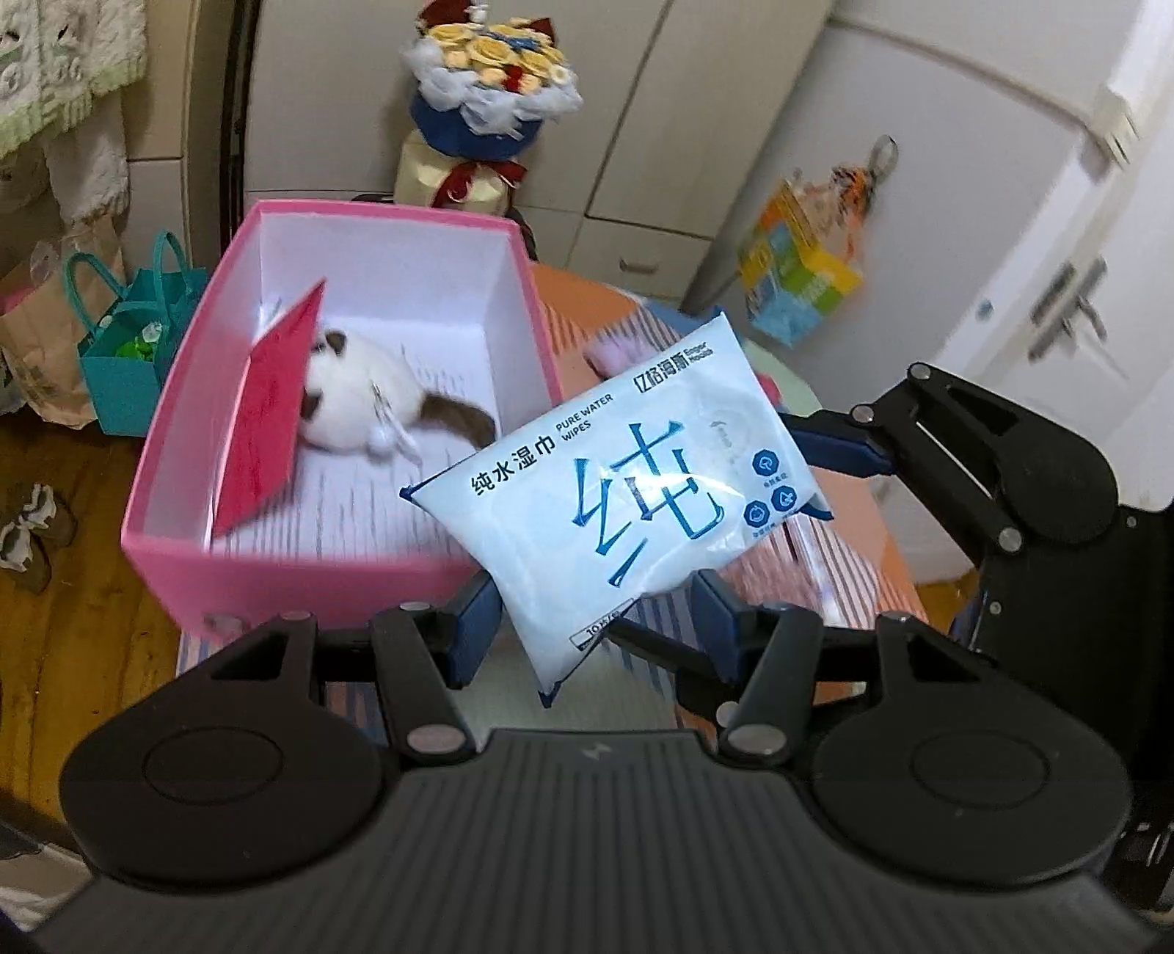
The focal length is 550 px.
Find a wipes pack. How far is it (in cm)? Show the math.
Pixel: (624, 500)
Edges: (563, 404), (666, 589)
Apparent span = √((666 - 563)² + (589 - 404)²) = 212 px
Actual span ≈ 6.4 cm
Distance from the camera = focal length × actual span / apparent span = 550 × 6.4 / 212 = 16.6 cm
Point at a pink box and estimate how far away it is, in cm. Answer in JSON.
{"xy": [169, 544], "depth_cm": 15.8}
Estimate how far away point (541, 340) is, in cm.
31.8
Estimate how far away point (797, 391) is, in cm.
62.5
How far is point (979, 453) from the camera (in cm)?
14.1
